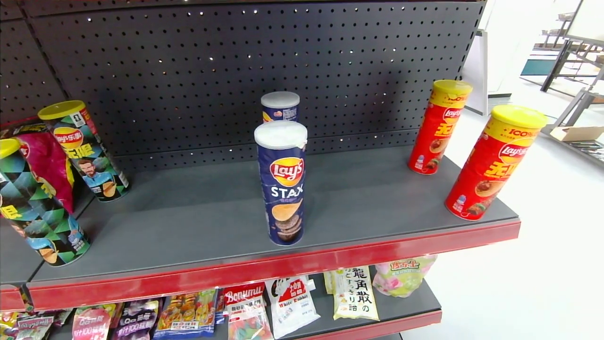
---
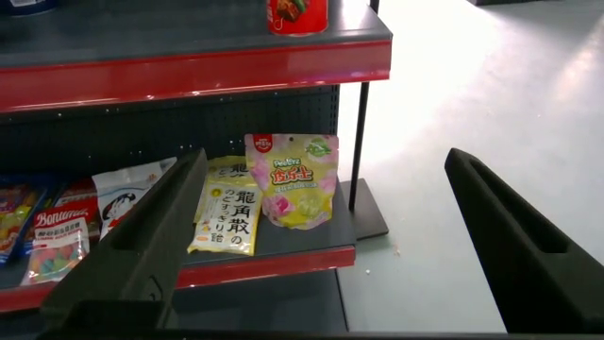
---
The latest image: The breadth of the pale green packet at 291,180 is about 6.1 inches.
